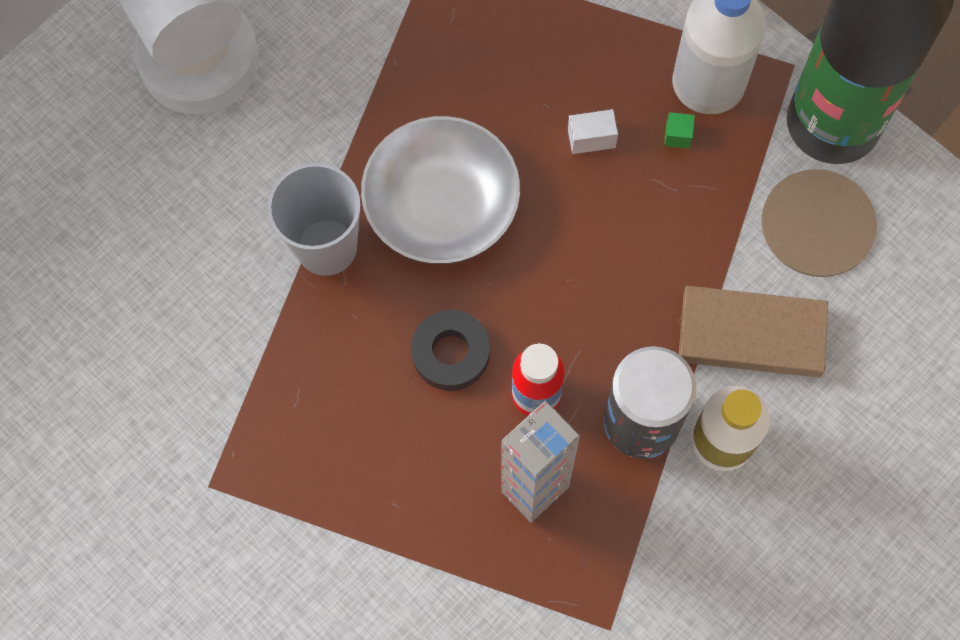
As seen in the photo, which lies farther from the camera: the block at x=679, y=130 or the box at x=538, y=461? Answer: the block
As seen in the photo, which lies farther from the camera: the point at x=741, y=453 or the point at x=909, y=109? Answer: the point at x=909, y=109
As seen in the photo, which lies farther from the camera: the point at x=411, y=194 or the point at x=773, y=0? Answer: the point at x=773, y=0
What distance is the bowl at x=440, y=189 from the camera at (centimeters)? Roughly is fine. Don't use digits. Answer: one hundred thirty-eight centimetres
